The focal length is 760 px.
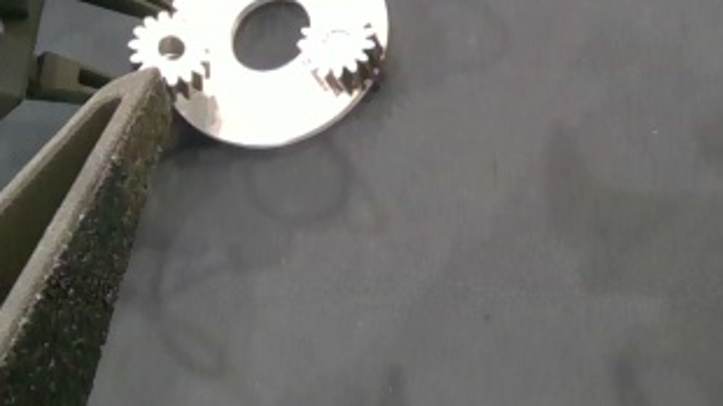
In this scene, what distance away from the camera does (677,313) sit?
35.7cm

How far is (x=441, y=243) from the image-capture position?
0.391m

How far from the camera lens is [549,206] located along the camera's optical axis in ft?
1.256

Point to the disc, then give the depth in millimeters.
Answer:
[276, 92], 425 millimeters

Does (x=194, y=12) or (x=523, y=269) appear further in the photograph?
(x=194, y=12)

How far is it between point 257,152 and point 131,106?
0.319m

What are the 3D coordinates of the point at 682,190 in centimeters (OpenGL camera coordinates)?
(15.9, 0.7, -37.0)

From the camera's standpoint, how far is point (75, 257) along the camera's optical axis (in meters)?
0.091

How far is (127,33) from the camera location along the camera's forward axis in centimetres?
46.7

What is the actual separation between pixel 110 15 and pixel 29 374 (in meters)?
0.435

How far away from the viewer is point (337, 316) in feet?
1.293

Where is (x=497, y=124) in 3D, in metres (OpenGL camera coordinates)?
(0.073, 0.042, -0.399)

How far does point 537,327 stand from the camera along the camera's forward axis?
1.215ft

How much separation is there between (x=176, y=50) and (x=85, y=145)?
347 millimetres

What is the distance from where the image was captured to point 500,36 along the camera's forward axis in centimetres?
41.2

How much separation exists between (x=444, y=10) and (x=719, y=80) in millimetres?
152

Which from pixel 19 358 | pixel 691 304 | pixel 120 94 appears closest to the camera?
pixel 19 358

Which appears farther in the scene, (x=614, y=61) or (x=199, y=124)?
(x=199, y=124)
